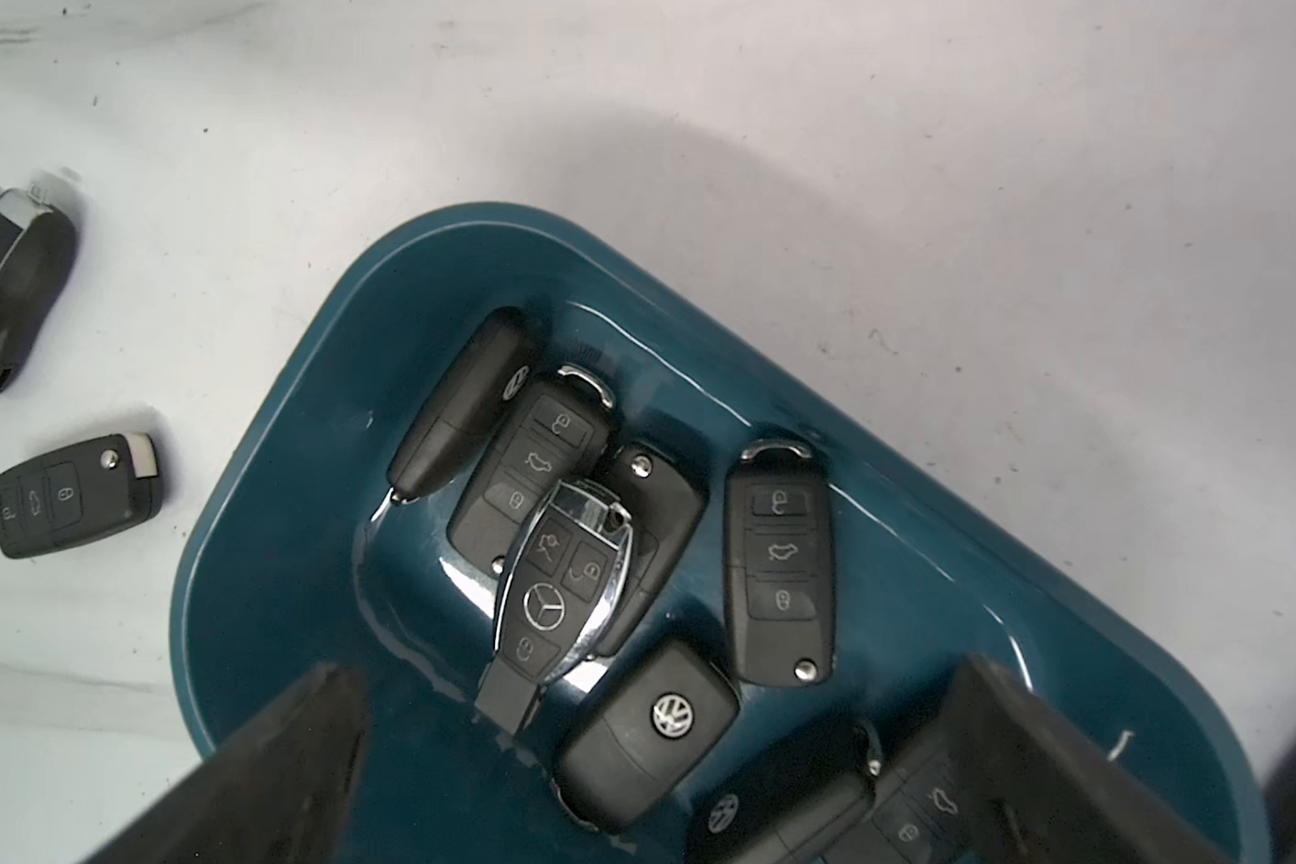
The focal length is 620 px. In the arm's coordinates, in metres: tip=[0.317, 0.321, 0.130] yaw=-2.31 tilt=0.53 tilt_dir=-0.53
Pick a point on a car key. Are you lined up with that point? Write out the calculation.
Car key: at (556, 590)
Spot straight below the gripper: (695, 545)
Offset right in the image ≈ -0.039 m
Offset up in the image ≈ -0.010 m
Image right, in the arm's axes = (cos(yaw), sin(yaw)) = (cos(-2.31), sin(-2.31)) = (-0.674, -0.739)
Image up, in the arm's axes = (-sin(yaw), cos(yaw)) = (0.739, -0.674)
Move = offset right × image right + offset up × image up = -0.039 × (-0.674, -0.739) + (-0.010) × (0.739, -0.674) = (0.019, 0.036) m
Target = tip + move = (0.317, 0.321) + (0.019, 0.036) = (0.336, 0.357) m
Length of the move = √(0.019² + 0.036²) = 0.041 m
Lined up (within 0.02 m)? 0.041 ≥ 0.02, so no
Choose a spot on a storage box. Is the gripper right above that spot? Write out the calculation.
Storage box: at (253, 562)
Spot straight below the gripper: (695, 545)
Offset right in the image ≈ -0.118 m
Offset up in the image ≈ -0.001 m
Image right, in the arm's axes = (cos(yaw), sin(yaw)) = (cos(-2.31), sin(-2.31)) = (-0.674, -0.739)
Image up, in the arm's axes = (-sin(yaw), cos(yaw)) = (0.739, -0.674)
Move = offset right × image right + offset up × image up = -0.118 × (-0.674, -0.739) + (-0.001) × (0.739, -0.674) = (0.079, 0.088) m
Target = tip + move = (0.317, 0.321) + (0.079, 0.088) = (0.396, 0.409) m
Length of the move = √(0.079² + 0.088²) = 0.118 m
Lined up (within 0.02 m)? 0.118 ≥ 0.02, so no
